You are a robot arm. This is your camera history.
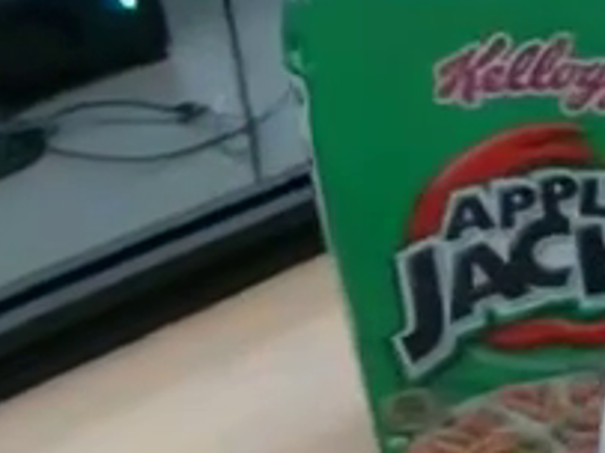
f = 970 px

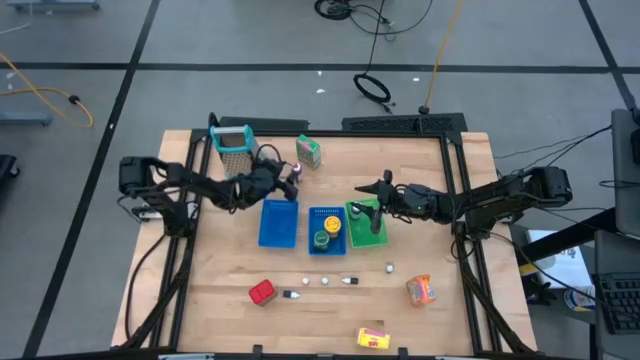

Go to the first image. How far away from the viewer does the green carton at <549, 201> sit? roughly 15.4 centimetres
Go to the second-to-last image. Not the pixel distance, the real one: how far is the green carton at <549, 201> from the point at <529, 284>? roughly 1.7 centimetres
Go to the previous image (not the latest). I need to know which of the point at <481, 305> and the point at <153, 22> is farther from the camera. the point at <153, 22>
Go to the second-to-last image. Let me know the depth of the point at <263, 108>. roughly 215.0 centimetres
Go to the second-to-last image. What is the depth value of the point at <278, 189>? roughly 29.3 centimetres
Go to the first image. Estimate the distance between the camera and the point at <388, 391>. roughly 18.3 centimetres
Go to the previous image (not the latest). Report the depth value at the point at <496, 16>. roughly 13.9 centimetres
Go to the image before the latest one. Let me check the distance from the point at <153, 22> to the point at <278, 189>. roughly 219.8 centimetres
